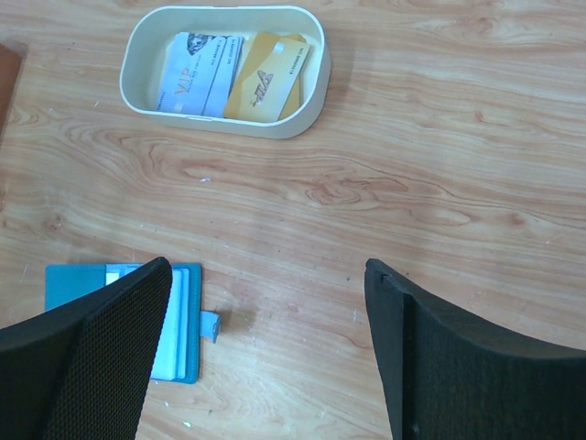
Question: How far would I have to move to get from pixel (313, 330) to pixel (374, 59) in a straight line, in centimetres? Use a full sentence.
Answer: The distance separating pixel (313, 330) and pixel (374, 59) is roughly 23 centimetres.

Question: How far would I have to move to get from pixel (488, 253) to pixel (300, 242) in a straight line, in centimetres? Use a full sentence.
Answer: The distance separating pixel (488, 253) and pixel (300, 242) is roughly 14 centimetres.

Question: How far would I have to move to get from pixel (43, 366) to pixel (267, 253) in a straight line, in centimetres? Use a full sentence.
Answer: The distance separating pixel (43, 366) and pixel (267, 253) is roughly 27 centimetres.

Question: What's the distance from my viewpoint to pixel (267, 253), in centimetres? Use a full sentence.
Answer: The depth of pixel (267, 253) is 34 centimetres.

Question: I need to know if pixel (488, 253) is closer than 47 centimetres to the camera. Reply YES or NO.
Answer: YES.

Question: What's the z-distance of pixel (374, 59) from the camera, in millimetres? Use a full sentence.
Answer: The depth of pixel (374, 59) is 336 millimetres.

